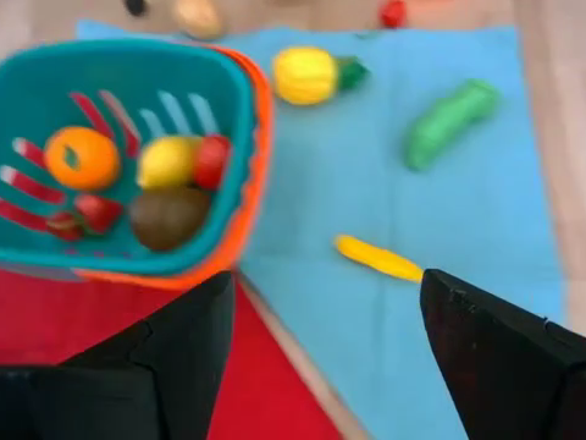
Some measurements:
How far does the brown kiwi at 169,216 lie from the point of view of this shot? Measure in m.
0.275 meters
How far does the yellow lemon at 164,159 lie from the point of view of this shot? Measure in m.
0.302 meters
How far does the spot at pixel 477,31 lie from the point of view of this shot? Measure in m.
0.362 meters
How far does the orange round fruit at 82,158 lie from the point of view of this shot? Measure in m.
0.308 meters
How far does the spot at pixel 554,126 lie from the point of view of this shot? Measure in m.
0.318 meters
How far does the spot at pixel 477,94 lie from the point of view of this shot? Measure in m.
0.305 meters
